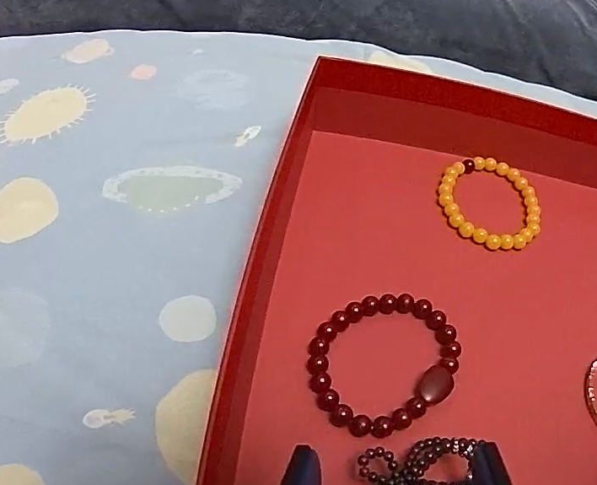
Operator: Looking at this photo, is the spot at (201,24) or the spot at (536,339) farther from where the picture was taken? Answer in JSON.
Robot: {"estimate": "spot at (201,24)"}
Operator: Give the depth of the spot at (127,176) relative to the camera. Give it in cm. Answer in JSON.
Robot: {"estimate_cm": 27}
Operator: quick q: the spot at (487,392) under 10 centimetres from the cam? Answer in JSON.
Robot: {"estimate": false}
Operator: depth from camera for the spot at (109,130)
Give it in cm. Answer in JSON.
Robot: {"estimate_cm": 30}
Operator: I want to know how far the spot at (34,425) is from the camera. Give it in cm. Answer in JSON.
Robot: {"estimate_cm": 18}
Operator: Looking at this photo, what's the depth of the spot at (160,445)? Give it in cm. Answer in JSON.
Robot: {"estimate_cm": 18}
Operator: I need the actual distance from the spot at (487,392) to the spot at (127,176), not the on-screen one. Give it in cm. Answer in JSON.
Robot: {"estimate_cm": 21}
